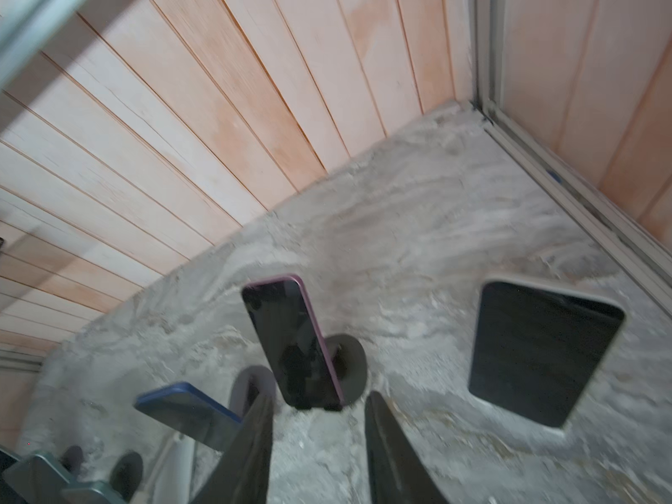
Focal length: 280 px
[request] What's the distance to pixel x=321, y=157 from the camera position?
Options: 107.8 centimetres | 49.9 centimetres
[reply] 49.9 centimetres
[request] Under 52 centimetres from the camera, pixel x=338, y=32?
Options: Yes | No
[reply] Yes
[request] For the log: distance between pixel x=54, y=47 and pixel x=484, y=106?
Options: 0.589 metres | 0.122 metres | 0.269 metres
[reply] 0.589 metres
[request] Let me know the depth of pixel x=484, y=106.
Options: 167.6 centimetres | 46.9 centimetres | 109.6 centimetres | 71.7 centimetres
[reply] 46.9 centimetres
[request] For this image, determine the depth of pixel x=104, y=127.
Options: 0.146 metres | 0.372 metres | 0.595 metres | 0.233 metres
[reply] 0.372 metres
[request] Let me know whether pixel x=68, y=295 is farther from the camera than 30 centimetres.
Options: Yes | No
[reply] Yes
